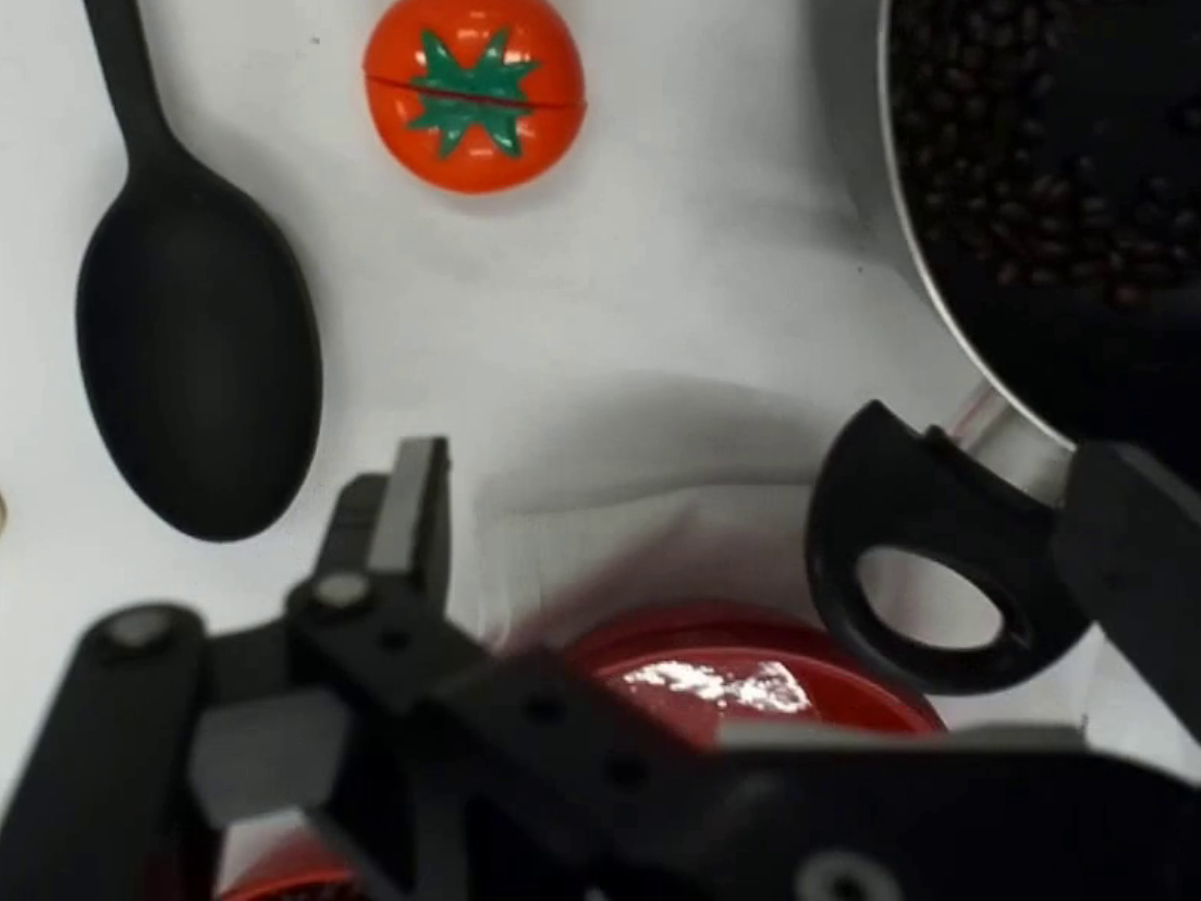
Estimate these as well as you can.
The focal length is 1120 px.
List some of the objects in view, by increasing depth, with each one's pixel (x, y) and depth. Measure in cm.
- black plastic part: [880, 484]; 26.3 cm
- red bowl: [696, 667]; 35.0 cm

